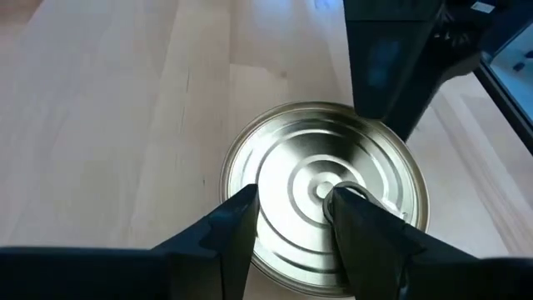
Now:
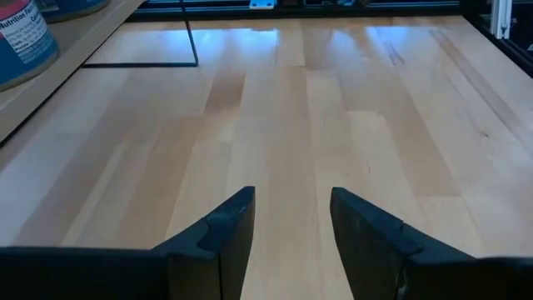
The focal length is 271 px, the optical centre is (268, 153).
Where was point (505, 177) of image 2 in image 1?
[460, 166]
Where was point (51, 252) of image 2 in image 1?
on the gripper
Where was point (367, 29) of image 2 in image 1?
out of view
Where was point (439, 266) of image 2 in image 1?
on the gripper
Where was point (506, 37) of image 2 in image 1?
out of view
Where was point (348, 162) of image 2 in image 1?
[224, 116]
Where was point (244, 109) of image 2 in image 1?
out of view
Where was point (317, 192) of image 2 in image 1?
[141, 176]
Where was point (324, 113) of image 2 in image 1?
[202, 19]
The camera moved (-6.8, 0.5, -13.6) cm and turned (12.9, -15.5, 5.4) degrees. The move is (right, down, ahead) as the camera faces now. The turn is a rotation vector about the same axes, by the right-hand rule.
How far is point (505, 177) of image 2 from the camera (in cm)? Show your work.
Same point in image 1: (460, 166)
Lens distortion: small
Corrected for the turn = (460, 166) rotated by (-12.9, 15.5, -5.4) degrees = (615, 214)
Disparity in x = 615 - 505 = 110 px
Pixels from centre = 615 - 268 = 347 px
Depth = (focal length * move right - pixels from centre * move ahead) / disparity = (271 * (-6.8) - 347 * (-13.6)) / 110 = (-1842.8 - (-4719.2)) / 110 = 2876.4 / 110 = 26.1 cm
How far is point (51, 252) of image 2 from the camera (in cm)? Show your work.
Same point in image 1: it moves with the camera, so can't triangulate
Depth by eye ≈ 3.6 cm
